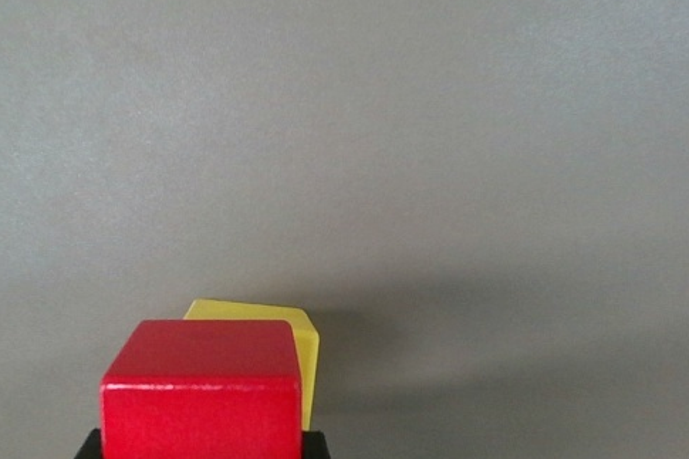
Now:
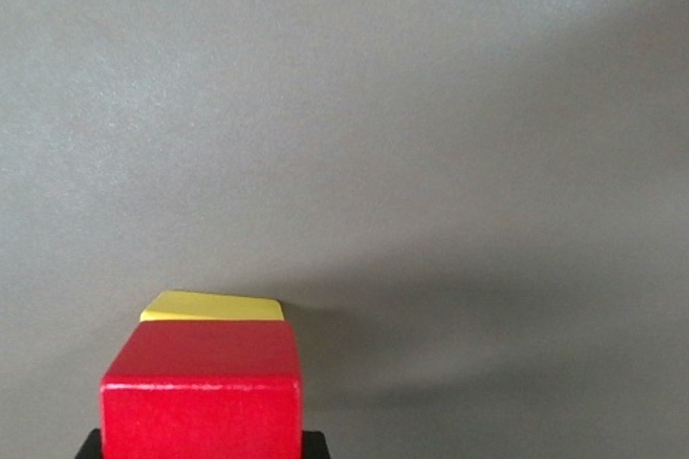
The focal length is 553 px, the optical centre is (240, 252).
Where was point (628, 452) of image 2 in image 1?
[630, 455]
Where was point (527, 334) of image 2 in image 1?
[537, 343]
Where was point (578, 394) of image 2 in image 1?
[584, 400]
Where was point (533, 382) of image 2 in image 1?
[541, 389]
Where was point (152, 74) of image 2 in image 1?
[188, 95]
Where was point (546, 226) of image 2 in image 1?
[555, 242]
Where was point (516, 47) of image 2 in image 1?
[529, 74]
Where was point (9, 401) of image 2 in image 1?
[45, 402]
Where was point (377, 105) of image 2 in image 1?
[398, 127]
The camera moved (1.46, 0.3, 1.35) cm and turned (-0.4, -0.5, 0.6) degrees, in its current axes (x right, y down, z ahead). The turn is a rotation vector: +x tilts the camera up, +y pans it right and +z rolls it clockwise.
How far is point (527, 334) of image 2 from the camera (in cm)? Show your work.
In image 1: (537, 343)
Lens distortion: small
Without the rotation = (537, 343) rotated by (0.4, 0.5, -0.6) degrees = (544, 336)
Parallax in x = 544 - 527 = 17 px
Pixels from centre = 544 - 240 = 304 px
Depth = (focal length * move right - pixels from centre * move ahead) / parallax = (553 * 1.46 - 304 * 1.35) / 17 = (807.38 - 410.4) / 17 = 396.98 / 17 = 23.4 cm
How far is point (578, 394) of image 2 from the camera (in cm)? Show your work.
In image 1: (584, 400)
Lens distortion: small
Without the rotation = (584, 400) rotated by (0.4, 0.5, -0.6) degrees = (592, 393)
Parallax in x = 592 - 578 = 14 px
Pixels from centre = 592 - 240 = 352 px
Depth = (focal length * move right - pixels from centre * move ahead) / parallax = (553 * 1.46 - 352 * 1.35) / 14 = (807.38 - 475.2) / 14 = 332.18 / 14 = 23.7 cm
